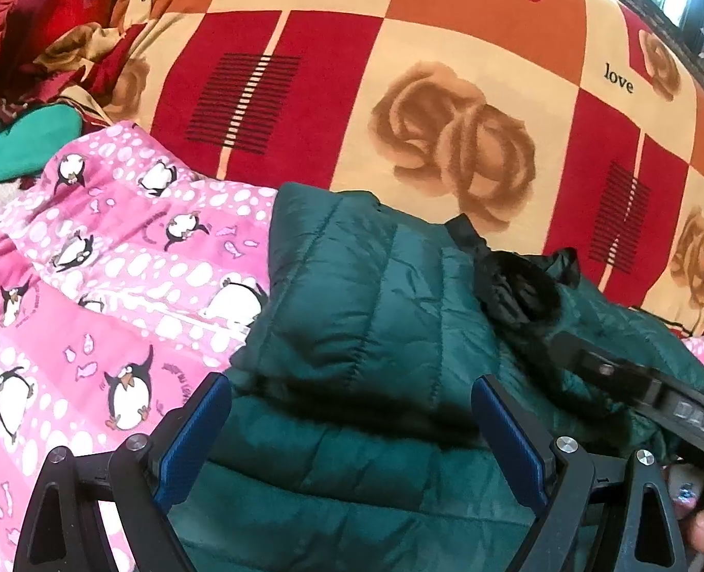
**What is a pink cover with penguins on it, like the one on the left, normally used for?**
It is normally used to cover a bed or keep someone warm.

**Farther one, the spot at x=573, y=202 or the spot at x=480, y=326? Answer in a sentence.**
The spot at x=573, y=202, it's more distant.

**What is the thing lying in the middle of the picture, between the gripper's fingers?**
A dark green puffer jacket

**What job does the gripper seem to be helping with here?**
It seems to be folding a piece of clothing on a bed.

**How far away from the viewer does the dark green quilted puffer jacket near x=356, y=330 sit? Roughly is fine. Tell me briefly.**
Maybe 17 cm.

